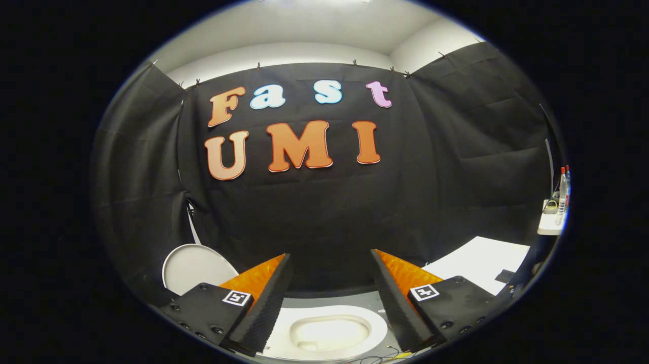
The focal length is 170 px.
Guess how far the spot at (439, 153) is from the lens. No need to be exact.
I'd estimate 113 cm.
Depth estimate for the spot at (336, 98), please. No need to be exact.
The spot at (336, 98) sits about 107 cm away.
In this picture, how far from the camera is the spot at (305, 69)? No need to be exact.
Close to 105 cm.
Camera-to-spot at (226, 227) range? No need to be exact.
That's 108 cm.
Estimate the distance from the camera to the spot at (424, 159). No need to be exact.
Somewhere near 116 cm.
What's the length of the vector from the spot at (336, 98) to the spot at (226, 227)? No need to be exact.
Straight line: 141 cm.
Tell me the distance from the camera to the spot at (254, 231). No need to be exact.
About 108 cm.
